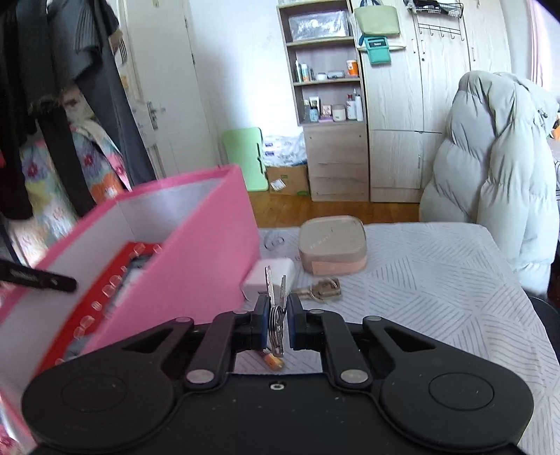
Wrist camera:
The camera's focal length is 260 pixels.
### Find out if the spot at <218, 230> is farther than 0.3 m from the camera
No

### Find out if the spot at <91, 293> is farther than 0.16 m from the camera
Yes

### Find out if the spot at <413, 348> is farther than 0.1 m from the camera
No

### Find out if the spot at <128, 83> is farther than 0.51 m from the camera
Yes

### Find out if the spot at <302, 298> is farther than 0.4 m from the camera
No

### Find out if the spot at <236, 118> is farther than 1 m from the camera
Yes

